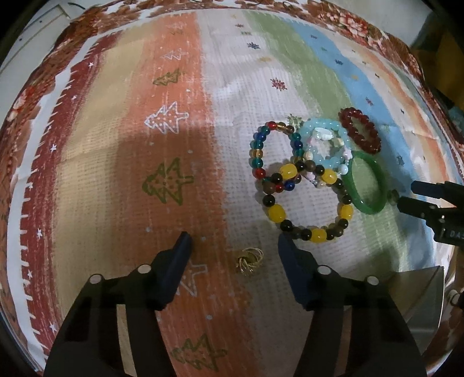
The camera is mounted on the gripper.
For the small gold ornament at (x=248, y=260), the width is 2.2 cm.
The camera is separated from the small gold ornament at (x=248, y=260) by 12.2 cm.
